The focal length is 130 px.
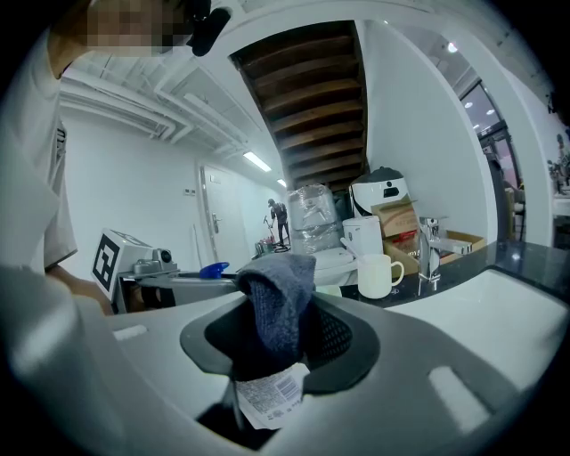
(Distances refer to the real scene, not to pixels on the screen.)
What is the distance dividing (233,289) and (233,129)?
2.31 m

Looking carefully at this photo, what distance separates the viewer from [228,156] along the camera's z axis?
2394 millimetres

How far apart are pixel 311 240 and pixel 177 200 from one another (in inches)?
69.98

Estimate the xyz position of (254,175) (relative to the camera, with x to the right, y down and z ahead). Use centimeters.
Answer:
(-83.1, -141.1, 368.6)

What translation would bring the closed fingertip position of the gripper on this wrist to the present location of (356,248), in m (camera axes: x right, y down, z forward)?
(0.554, 0.125, 0.816)

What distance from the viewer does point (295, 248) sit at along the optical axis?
141.0 centimetres

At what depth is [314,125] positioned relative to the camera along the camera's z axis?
4.852 feet

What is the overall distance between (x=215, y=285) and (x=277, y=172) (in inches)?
167.59

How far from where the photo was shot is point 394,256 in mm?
710

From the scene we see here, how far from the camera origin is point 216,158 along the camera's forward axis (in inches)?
90.90

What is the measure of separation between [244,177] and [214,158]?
3.271 feet

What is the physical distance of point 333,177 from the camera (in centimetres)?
214.2

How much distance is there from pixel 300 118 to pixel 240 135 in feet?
3.55

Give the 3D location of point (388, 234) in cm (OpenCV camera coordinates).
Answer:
(76.5, 7.0, 83.0)

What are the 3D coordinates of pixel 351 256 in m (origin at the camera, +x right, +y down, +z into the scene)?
(0.469, 0.220, 0.858)

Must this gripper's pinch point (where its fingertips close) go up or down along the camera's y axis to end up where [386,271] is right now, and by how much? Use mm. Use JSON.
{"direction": "down", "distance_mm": 54}

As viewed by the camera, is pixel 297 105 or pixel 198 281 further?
pixel 297 105

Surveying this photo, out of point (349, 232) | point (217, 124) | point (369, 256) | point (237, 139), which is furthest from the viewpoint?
point (237, 139)

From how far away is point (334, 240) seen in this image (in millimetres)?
1252

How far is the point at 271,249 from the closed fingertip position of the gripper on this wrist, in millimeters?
3238

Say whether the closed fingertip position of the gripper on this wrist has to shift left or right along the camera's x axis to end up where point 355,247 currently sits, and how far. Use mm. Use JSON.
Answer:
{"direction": "right", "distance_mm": 550}

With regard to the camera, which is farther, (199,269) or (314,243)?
(199,269)

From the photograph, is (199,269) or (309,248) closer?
(309,248)

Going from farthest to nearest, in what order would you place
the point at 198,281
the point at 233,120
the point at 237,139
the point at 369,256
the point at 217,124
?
the point at 237,139
the point at 233,120
the point at 217,124
the point at 369,256
the point at 198,281

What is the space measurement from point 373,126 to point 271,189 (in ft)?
12.22

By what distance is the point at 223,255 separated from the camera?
211.4 centimetres

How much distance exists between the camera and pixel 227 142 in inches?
81.60
